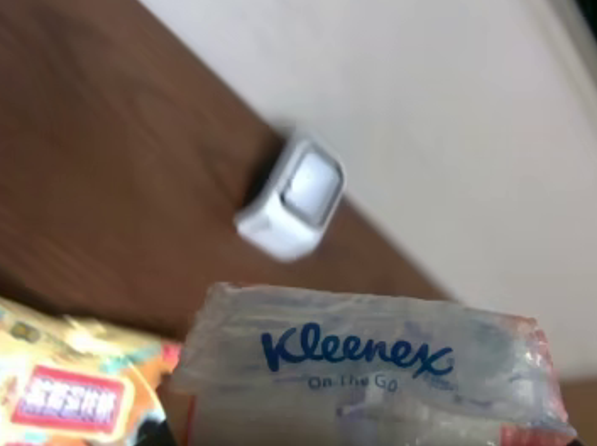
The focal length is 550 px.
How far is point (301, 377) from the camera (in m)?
0.068
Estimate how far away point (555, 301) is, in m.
0.916
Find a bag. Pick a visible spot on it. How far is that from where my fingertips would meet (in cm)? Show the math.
Where the fingertips would meet: pixel (348, 408), depth ~ 9.5 cm
Bag: pixel (367, 404), depth ~ 6.5 cm
Ahead = object depth - fingertip depth = 6.5 - 9.5 = -3.0 cm
Right of the fingertips ~ 0.3 cm
Down from the fingertips ~ -1.1 cm
Total distance = sqrt(ahead**2 + right**2 + down**2) = sqrt((-3.0)**2 + 0.3**2 + (-1.1)**2) = 3.2 cm
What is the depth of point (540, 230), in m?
0.778
